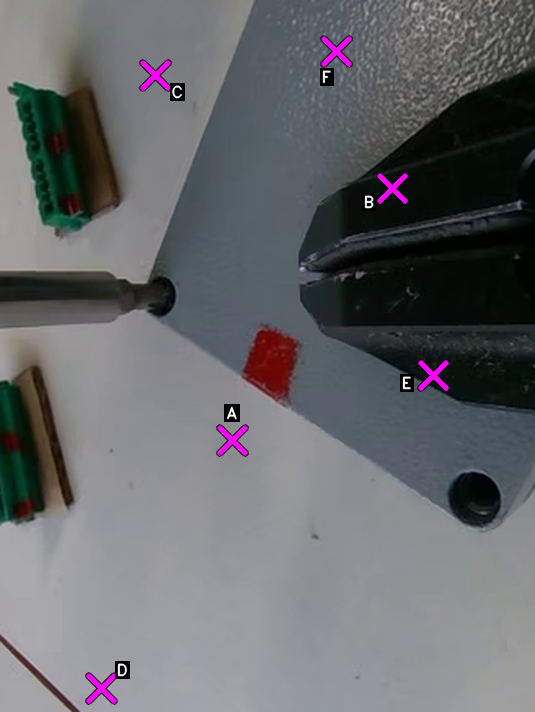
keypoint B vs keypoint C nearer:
keypoint B
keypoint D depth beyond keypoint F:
4.3 inches
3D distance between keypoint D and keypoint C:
7.8 inches
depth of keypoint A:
7.2 inches
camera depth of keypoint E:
2.9 inches
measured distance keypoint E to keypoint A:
4.5 inches
